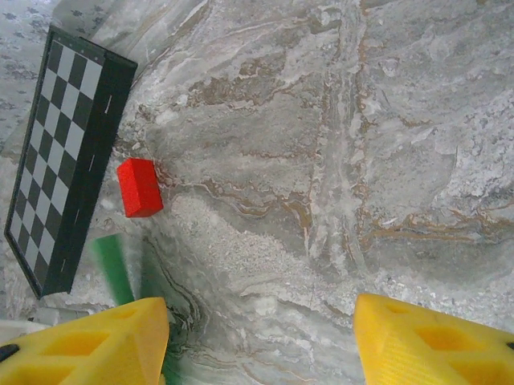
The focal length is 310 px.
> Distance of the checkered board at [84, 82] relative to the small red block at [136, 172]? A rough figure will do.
About 0.15 m.
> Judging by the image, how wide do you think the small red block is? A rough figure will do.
I'd say 0.04 m.
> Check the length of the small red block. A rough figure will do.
close to 0.07 m
